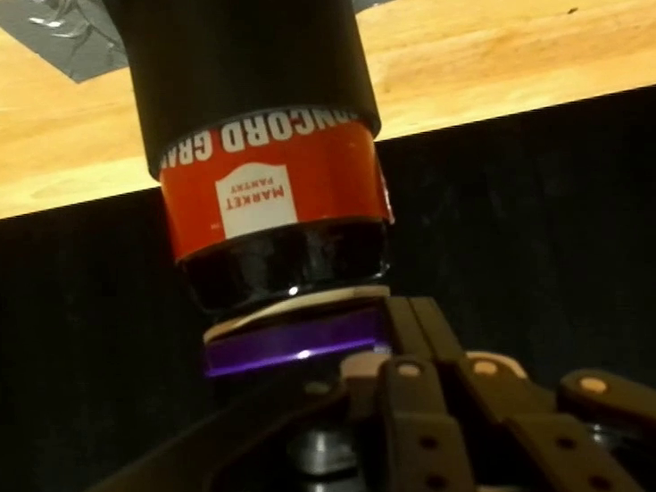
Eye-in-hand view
**Question:** please estimate depth for the spot at (340, 108)
**Answer:** 0.198 m

**Question:** how much further back is the spot at (388, 38) compared to the jar located at (273, 184)
**Answer:** 0.129 m

**Question:** Tell me the distance from the camera to the spot at (62, 426).
**Answer:** 0.691 m

**Question:** Let me know the depth of the spot at (78, 403).
**Answer:** 0.696 m

